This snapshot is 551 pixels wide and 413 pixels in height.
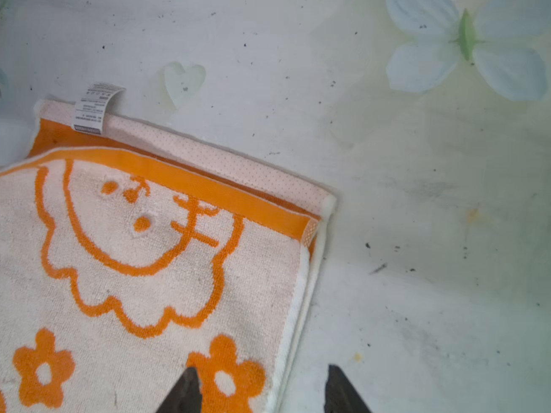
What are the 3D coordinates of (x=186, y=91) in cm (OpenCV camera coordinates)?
(-6.6, -7.8, 20.8)

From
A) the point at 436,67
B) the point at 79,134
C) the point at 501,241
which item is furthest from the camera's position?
the point at 79,134

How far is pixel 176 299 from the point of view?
0.184 meters

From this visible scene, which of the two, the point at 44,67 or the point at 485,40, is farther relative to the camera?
the point at 44,67

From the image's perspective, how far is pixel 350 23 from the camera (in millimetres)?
198

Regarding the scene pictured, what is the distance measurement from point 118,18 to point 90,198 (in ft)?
0.447

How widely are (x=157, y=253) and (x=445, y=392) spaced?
0.627 feet

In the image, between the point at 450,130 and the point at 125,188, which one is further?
the point at 125,188

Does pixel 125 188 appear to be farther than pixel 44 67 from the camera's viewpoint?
No

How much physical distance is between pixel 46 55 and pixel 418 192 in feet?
0.994

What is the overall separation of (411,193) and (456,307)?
0.065 meters

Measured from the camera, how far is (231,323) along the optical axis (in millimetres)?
177

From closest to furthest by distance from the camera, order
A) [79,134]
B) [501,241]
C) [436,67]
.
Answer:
[501,241]
[436,67]
[79,134]

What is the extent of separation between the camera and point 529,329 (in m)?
0.157

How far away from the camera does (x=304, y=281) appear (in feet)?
0.578

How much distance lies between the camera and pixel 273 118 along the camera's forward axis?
196 millimetres

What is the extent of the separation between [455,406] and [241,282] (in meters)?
0.137

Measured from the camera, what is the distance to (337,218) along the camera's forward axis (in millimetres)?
180

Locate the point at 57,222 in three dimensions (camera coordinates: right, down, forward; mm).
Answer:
(-166, 11, 207)

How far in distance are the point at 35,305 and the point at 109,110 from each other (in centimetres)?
14.8

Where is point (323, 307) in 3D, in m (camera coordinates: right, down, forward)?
(0.029, 0.059, 0.173)

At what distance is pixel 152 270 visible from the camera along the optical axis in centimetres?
19.0

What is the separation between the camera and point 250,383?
16.9cm
